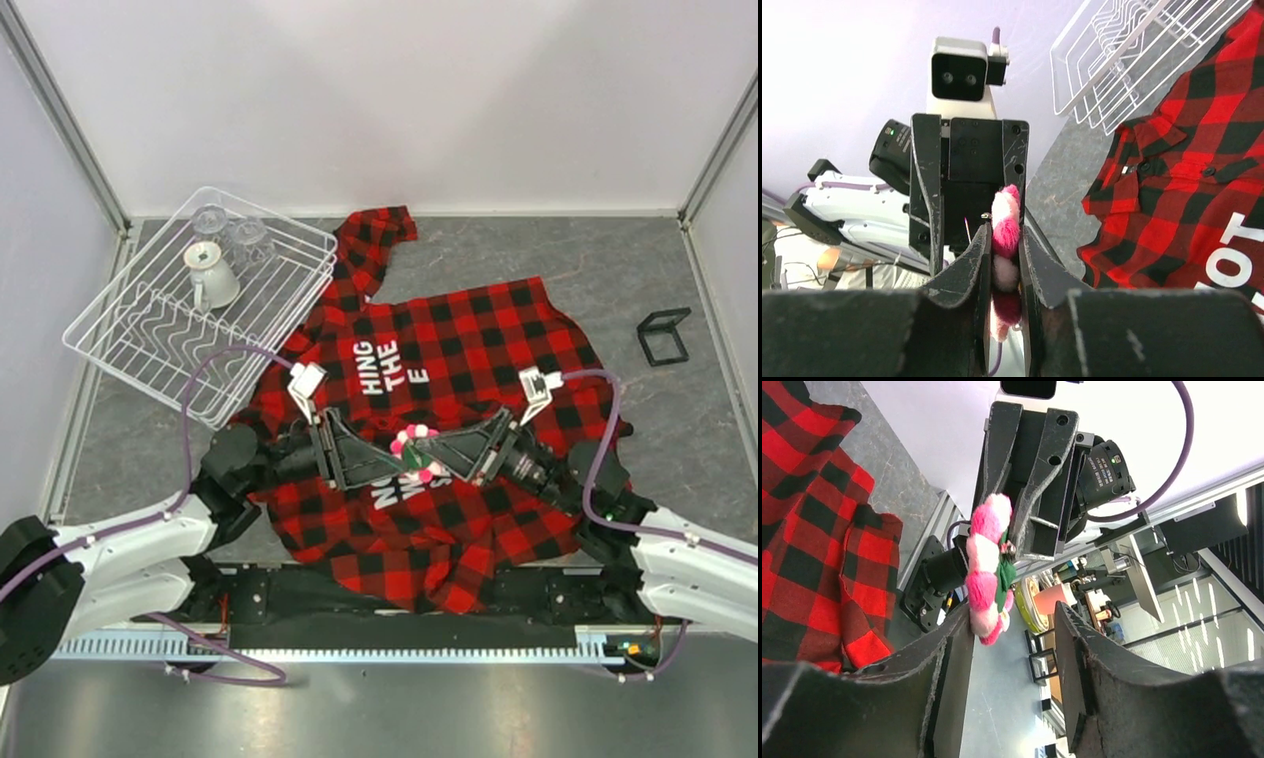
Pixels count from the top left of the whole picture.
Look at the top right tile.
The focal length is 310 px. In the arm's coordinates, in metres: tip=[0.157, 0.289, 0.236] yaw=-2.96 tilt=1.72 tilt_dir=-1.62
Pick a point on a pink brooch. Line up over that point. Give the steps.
Pink brooch: at (1007, 228)
Where the gripper would land: (1260, 360)
Error right in the image ≈ 0.015 m, ignoring height (the point only appears left of the landing spot because of the viewpoint)
Error up in the image ≈ -0.018 m, ignoring height (the point only appears above the landing spot because of the viewpoint)
Image right, in the arm's axes = (cos(yaw), sin(yaw)) = (cos(-2.96), sin(-2.96)) = (-0.984, -0.181)
Image up, in the arm's axes = (-sin(yaw), cos(yaw)) = (0.181, -0.984)
Move = error right · image right + error up · image up = 0.015 · (-0.984, -0.181) + (-0.018) · (0.181, -0.984) = (-0.018, 0.015) m
Goal = tip + move = (0.157, 0.289) + (-0.018, 0.015) = (0.139, 0.304) m
Distance to move = √((-0.018)² + 0.015²) = 0.023 m
Lined up already (within 0.02 m)? 0.023 ≥ 0.02, so no
